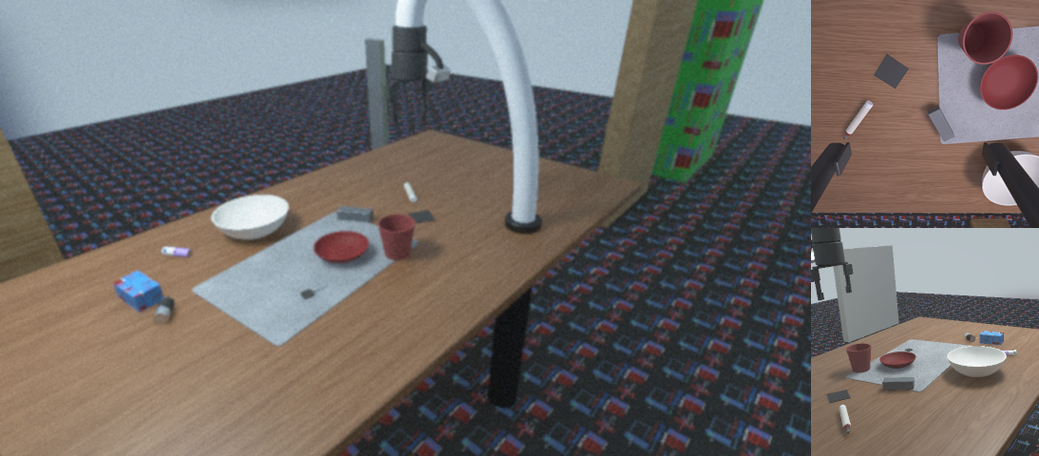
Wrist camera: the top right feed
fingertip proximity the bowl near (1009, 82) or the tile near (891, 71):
the tile
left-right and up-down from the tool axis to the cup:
right 14.3 cm / up 6.2 cm
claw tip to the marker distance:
31.7 cm
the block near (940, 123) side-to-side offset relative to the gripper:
right 5.7 cm
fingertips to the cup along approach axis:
26.7 cm
